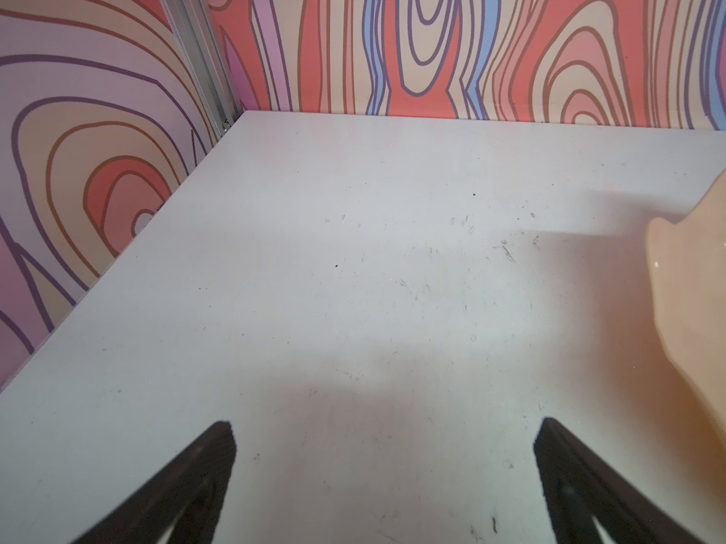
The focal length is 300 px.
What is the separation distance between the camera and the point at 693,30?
0.299 meters

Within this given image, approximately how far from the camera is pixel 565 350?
0.180 metres

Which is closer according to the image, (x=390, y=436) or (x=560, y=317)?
(x=390, y=436)

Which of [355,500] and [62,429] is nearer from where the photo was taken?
[355,500]

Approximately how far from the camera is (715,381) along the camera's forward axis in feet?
0.507

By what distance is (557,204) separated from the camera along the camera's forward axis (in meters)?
0.264

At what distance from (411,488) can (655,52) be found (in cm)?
47.7

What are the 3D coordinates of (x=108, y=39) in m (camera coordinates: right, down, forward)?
(-0.237, -0.204, 0.297)

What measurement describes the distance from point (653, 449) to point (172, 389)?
0.260 m

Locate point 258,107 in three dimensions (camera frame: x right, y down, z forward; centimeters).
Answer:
(-14.9, -22.1, 44.4)

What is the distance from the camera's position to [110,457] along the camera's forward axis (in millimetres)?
168

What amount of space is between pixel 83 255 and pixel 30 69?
0.457 ft

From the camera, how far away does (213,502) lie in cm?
8.7

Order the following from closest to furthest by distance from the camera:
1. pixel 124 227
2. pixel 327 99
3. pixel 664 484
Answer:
1. pixel 664 484
2. pixel 124 227
3. pixel 327 99

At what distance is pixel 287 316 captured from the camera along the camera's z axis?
0.697 feet

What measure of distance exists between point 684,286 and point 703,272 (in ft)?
0.074

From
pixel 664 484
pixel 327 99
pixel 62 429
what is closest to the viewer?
pixel 664 484

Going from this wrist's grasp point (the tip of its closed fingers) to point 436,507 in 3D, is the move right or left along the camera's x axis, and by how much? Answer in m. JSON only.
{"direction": "right", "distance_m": 0.030}

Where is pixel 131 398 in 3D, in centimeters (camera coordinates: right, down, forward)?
(-13.4, 6.9, 18.6)

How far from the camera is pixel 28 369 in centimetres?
20.3

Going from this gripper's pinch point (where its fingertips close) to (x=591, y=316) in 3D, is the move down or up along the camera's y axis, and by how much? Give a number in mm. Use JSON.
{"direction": "up", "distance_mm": 22}

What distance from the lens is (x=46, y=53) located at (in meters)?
0.254

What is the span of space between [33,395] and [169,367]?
0.248ft

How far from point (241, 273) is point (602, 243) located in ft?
0.932

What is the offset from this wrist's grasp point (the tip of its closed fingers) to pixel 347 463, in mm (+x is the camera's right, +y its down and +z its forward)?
(-12, 41, 61)

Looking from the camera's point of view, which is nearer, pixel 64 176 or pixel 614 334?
pixel 614 334

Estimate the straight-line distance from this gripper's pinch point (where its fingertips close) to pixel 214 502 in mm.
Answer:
47
